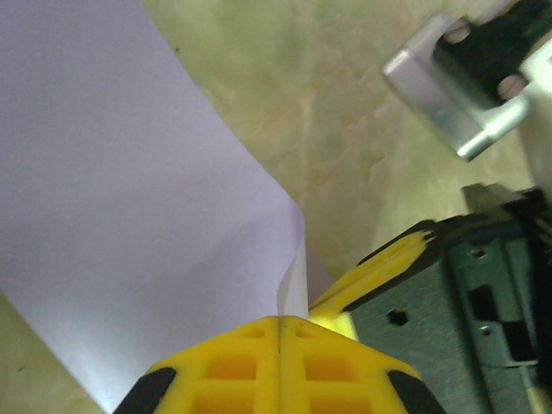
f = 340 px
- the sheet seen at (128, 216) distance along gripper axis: 0.034m
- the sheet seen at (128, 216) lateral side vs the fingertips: left
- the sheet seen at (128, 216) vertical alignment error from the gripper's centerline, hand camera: up by 0.010m
